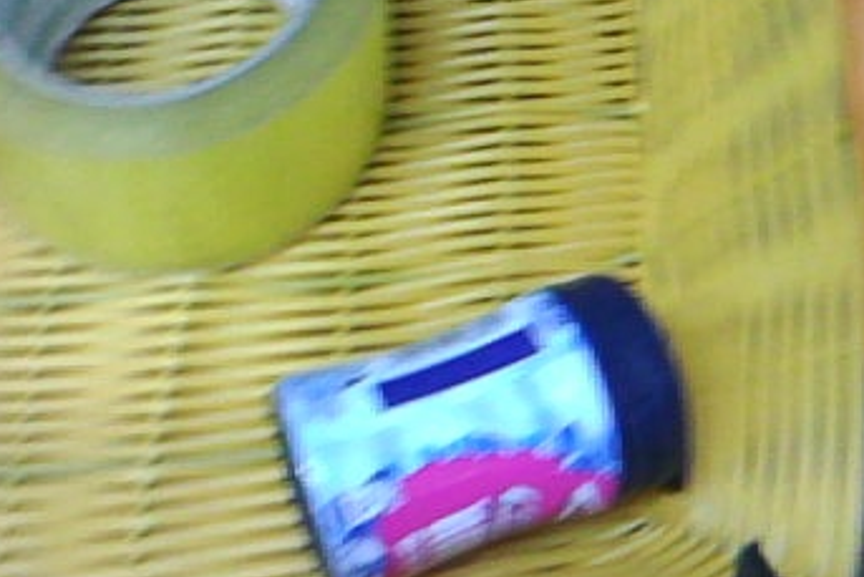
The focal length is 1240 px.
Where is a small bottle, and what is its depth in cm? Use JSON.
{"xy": [437, 447], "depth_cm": 23.7}
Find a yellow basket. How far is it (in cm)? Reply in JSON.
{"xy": [656, 99], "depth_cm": 32.4}
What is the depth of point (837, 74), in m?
0.262
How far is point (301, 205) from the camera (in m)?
0.299
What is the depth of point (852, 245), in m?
0.249
